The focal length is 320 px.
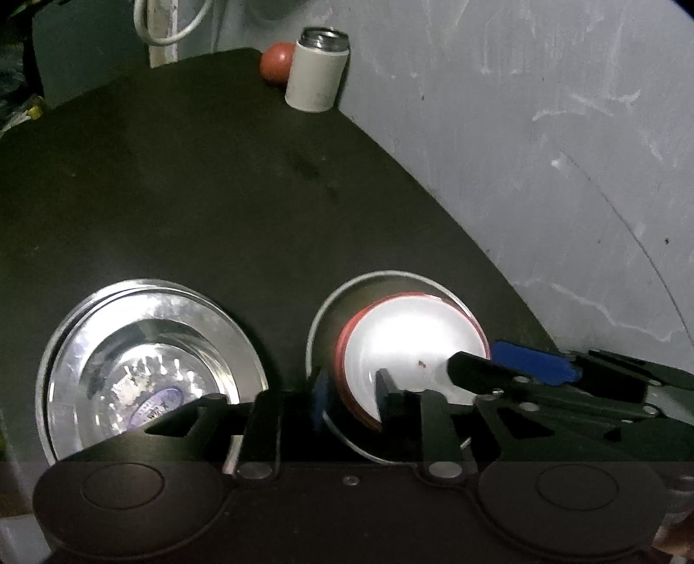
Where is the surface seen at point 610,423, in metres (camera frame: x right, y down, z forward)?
(0.085, 0.041, 0.076)

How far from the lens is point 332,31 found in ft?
0.956

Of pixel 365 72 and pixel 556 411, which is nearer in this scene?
pixel 556 411

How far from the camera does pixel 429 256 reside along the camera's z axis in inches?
11.81

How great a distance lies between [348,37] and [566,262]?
0.348 meters

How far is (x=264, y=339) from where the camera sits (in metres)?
0.225

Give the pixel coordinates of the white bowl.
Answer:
[412, 343]

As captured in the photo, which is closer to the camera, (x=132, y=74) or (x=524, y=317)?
(x=524, y=317)

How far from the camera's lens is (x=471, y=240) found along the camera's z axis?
32.8cm

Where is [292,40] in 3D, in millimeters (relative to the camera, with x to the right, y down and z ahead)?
(-90, -389, 370)

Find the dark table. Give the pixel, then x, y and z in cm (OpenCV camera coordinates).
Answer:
(195, 195), at (-14.4, -9.5, 26.4)

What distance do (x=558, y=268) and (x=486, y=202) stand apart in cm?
9.7

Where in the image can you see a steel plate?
(330, 313)

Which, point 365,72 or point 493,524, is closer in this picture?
point 493,524

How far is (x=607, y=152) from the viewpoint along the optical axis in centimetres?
17.7

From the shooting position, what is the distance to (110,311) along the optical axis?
173 mm

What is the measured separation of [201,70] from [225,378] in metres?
0.463

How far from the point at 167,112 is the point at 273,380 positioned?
13.86 inches

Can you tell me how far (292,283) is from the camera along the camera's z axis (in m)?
0.251

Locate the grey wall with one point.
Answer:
(542,130)

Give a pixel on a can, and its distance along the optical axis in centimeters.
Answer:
[319, 70], 31.0 centimeters

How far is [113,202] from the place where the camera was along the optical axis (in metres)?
0.238
